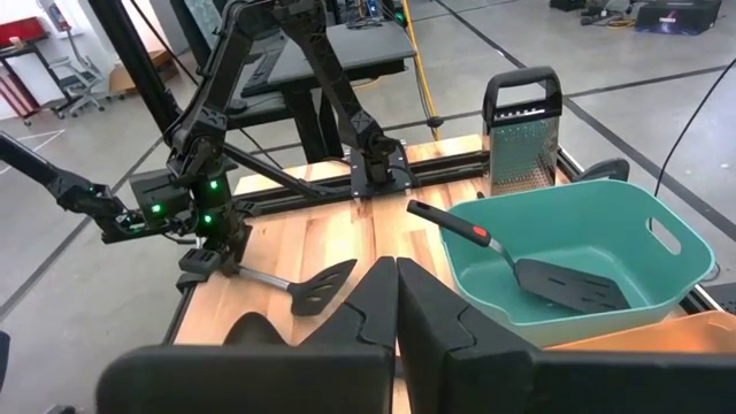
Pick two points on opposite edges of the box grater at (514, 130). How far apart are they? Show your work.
Real size ≈ 11.9 cm
Opposite edges: (484, 132), (558, 129)
Size in pixels = √((558 - 484)² + (132 - 129)²) = 74 px
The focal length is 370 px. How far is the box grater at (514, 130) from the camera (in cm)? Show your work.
Depth = focal length · real size / size in pixels = 370 · 11.9 / 74 = 59.5 cm
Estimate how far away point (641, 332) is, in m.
0.420
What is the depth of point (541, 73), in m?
0.555
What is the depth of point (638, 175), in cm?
201.7
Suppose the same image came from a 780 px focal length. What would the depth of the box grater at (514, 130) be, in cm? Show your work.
Depth = focal length · real size / size in pixels = 780 · 11.9 / 74 = 125.4 cm
